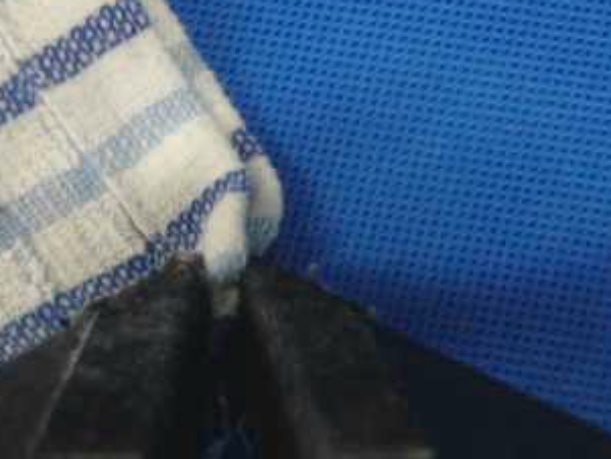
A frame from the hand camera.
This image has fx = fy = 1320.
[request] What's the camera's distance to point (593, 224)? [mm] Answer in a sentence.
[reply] The depth is 167 mm.
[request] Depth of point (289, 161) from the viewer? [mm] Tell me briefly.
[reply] Approximately 169 mm.
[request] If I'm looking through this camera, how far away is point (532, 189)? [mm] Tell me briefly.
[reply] Maybe 167 mm.
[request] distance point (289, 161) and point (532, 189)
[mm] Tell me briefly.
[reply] approx 31 mm
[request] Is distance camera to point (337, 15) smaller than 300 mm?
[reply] Yes
